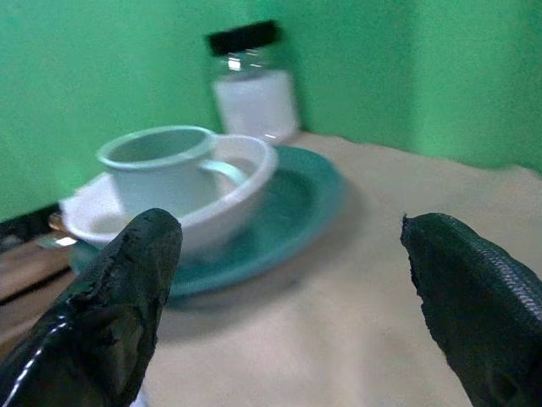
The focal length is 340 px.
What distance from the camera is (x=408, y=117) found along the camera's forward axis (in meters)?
0.358

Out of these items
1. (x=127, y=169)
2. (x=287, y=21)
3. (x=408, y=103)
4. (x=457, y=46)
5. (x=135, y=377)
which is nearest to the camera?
(x=135, y=377)

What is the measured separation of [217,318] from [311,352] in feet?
0.215

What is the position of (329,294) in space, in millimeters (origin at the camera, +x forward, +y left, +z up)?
(212, -38, -59)

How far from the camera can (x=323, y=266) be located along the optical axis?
23.4cm

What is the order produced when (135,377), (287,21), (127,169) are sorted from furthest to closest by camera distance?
1. (287,21)
2. (127,169)
3. (135,377)

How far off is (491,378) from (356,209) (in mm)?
222

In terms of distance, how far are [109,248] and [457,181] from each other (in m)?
0.289

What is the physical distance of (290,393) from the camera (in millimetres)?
164

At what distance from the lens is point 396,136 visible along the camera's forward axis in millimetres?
380

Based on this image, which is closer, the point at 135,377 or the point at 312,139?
the point at 135,377

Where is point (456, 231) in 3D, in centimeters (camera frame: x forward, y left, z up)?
(8.0, -4.4, -0.8)

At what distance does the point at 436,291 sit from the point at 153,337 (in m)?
0.068

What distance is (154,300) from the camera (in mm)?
79

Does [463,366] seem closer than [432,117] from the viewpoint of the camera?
Yes

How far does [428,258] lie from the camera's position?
0.085 metres

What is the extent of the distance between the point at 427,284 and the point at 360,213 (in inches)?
7.62

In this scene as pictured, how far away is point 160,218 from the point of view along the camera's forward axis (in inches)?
3.55

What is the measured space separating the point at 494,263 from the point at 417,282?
0.088ft

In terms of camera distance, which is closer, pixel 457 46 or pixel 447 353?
pixel 447 353

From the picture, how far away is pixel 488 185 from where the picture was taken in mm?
270

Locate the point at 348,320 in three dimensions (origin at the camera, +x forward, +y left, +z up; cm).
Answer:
(19.2, -4.5, -6.8)

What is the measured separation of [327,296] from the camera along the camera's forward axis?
21.1 centimetres
